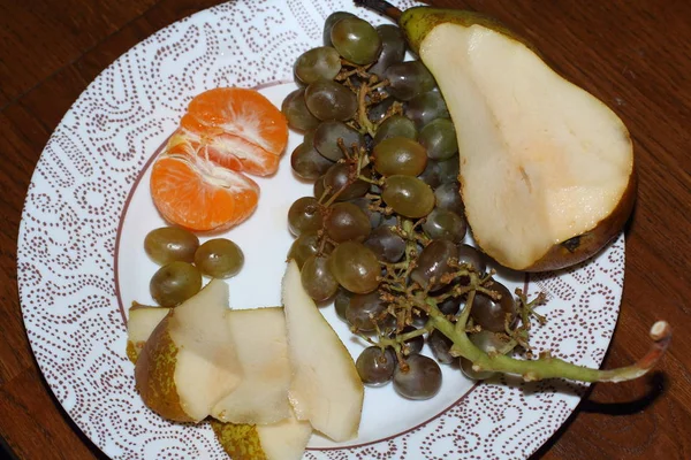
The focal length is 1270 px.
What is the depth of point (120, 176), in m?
0.55
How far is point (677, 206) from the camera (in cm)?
55.4
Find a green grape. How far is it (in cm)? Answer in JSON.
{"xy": [171, 245], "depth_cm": 52.8}
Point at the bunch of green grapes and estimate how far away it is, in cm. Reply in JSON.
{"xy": [386, 208], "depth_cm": 50.1}
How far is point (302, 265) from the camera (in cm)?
51.1
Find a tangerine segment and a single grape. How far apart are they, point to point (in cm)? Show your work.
Tangerine segment: at (200, 192), depth ≈ 53.6 cm
Single grape: at (408, 196), depth ≈ 49.0 cm
Gap in the image plane ≈ 8.5 cm
Depth gap = 53.6 - 49.0 = 4.6 cm
Distance = √(gap in the image plane² + depth gap²) = √(8.5² + 4.6²) = 9.7 cm
